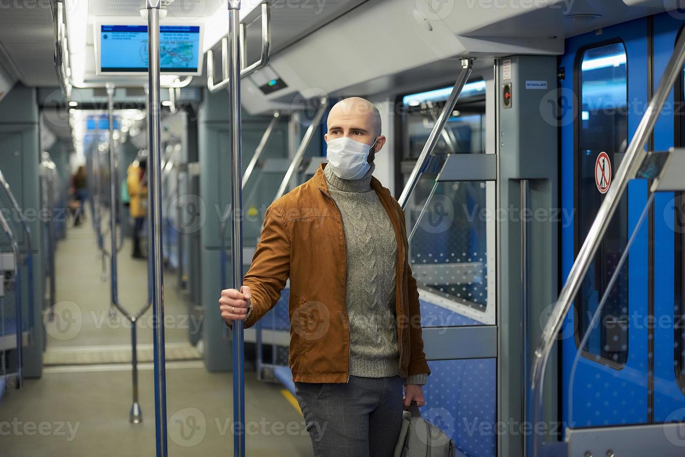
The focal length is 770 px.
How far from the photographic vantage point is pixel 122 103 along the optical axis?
6.85m

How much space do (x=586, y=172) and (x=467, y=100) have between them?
1052 millimetres

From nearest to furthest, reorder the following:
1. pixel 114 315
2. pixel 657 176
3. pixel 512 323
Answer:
pixel 657 176 → pixel 512 323 → pixel 114 315

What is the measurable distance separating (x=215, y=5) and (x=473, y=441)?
2808 mm

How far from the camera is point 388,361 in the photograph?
231 cm

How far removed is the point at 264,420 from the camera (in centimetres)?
521

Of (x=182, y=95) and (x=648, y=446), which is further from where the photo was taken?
(x=182, y=95)

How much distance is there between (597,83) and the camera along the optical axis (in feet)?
10.2

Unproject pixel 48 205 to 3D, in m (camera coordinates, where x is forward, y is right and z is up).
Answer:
(9.88, -3.77, 0.30)

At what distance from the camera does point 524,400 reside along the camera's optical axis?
3447 millimetres

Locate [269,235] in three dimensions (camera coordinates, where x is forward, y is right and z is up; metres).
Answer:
(2.24, -0.21, -0.02)

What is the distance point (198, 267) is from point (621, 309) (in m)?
5.54

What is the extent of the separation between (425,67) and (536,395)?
2.04 m

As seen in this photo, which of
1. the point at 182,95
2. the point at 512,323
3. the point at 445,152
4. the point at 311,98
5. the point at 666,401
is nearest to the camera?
the point at 666,401

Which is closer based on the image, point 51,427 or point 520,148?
point 520,148

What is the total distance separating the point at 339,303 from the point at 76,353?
19.1 feet

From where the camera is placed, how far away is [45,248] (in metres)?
8.24

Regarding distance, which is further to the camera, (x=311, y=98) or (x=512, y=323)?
(x=311, y=98)

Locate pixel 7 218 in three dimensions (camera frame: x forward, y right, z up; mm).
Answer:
(6223, -2708, 81)

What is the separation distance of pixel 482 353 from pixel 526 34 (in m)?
1.40

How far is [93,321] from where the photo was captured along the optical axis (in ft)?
29.8

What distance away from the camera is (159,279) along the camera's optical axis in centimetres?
207

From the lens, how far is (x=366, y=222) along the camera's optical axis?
2.34 m
